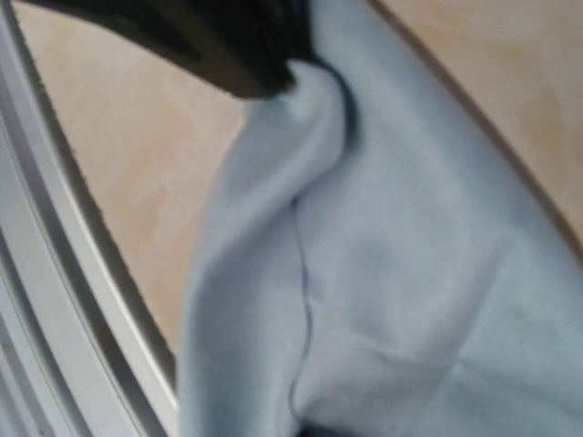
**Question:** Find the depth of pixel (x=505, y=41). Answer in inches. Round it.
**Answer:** 3 in

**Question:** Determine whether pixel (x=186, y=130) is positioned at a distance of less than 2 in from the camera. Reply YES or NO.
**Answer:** NO

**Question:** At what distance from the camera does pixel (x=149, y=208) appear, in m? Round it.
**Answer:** 0.12 m

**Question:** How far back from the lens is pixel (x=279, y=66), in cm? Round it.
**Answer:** 8 cm

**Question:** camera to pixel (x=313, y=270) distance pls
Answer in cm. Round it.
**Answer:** 9 cm

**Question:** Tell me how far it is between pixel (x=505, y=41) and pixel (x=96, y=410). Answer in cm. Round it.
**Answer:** 14 cm

